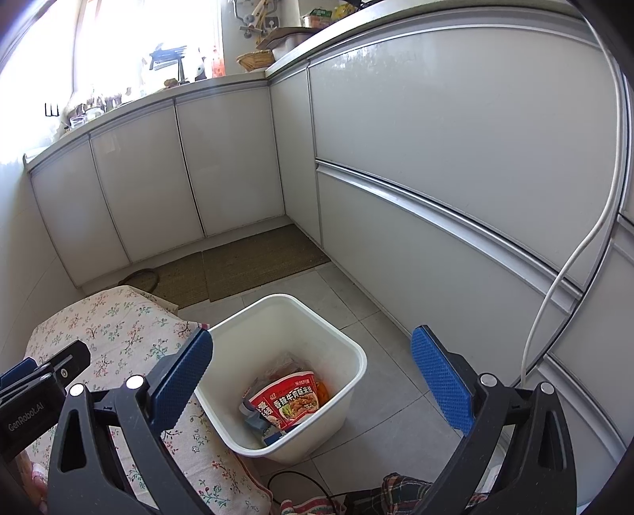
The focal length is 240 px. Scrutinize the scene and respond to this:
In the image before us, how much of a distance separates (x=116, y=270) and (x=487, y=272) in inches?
53.05

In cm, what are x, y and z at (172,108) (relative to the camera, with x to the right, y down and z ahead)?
(-54.2, -60.1, 69.5)

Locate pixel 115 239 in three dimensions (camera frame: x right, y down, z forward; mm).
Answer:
(-877, -104, 826)

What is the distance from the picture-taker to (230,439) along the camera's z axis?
0.220 m

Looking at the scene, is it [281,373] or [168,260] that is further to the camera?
[168,260]

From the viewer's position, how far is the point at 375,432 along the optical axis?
41.7cm

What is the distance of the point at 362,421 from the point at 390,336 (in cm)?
25.8

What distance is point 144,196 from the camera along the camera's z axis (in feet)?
2.675

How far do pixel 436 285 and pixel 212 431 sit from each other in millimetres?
434

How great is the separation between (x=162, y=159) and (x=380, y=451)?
3.830ft

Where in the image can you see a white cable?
(571, 258)

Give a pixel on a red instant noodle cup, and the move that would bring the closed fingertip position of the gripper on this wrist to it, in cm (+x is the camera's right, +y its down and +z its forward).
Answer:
(291,400), offset (-3.7, 21.1, 25.7)

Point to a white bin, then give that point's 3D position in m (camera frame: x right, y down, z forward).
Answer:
[349,357], at (0.055, 0.139, 0.337)

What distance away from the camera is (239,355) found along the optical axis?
41.4 centimetres

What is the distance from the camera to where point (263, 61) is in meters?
0.774

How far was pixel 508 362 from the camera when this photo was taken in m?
0.269

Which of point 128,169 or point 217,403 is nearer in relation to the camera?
point 217,403

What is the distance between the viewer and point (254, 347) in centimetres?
43.1

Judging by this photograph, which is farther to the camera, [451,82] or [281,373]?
[281,373]

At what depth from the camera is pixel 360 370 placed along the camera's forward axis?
289mm
